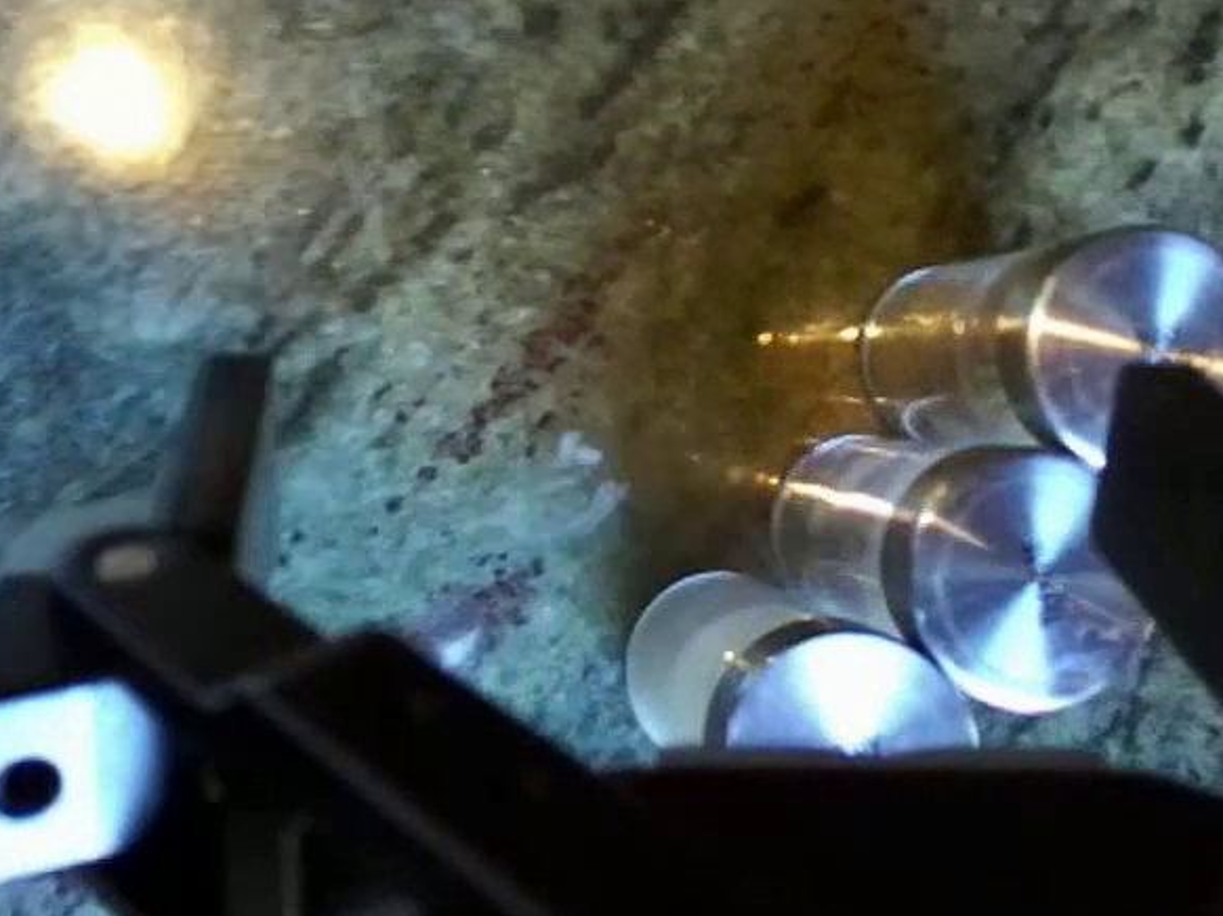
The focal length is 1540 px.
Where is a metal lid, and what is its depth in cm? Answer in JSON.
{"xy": [1030, 622], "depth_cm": 26.2}
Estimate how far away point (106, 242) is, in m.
0.35
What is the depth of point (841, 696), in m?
0.26
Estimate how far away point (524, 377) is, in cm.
35.1
